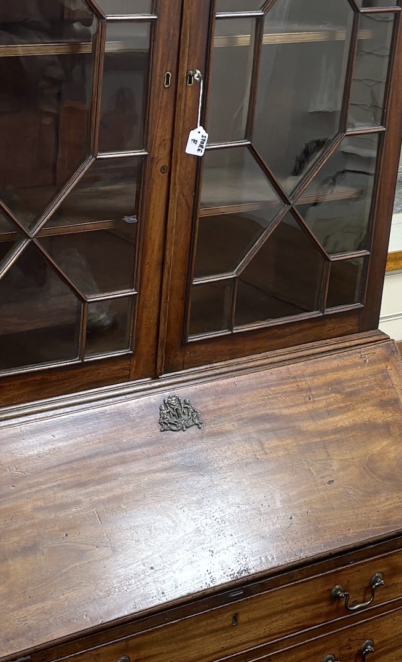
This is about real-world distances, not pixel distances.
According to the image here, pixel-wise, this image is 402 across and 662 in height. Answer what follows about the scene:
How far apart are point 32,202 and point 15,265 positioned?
0.10 meters

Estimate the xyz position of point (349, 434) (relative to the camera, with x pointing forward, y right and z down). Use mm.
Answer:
(2655, 287, 202)

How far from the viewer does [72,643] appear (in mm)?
2117

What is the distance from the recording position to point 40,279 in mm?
2193

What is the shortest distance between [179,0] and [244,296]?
57 cm

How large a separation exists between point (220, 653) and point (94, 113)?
954 mm

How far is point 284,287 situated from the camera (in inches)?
103

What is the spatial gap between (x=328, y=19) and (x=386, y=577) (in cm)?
106

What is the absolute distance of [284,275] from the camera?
8.53 feet

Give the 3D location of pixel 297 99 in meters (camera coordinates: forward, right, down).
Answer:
(2.50, 0.17, -0.42)

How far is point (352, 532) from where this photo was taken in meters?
2.54

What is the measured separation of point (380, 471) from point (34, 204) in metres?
0.93

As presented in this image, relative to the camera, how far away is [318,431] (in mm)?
2603

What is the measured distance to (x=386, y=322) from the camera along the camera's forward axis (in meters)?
3.45

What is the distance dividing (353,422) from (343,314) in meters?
0.23

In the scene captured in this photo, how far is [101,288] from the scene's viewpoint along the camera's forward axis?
2.29 m

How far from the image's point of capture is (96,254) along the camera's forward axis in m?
2.26

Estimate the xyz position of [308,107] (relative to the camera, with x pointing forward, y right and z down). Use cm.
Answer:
(252, 19, -41)
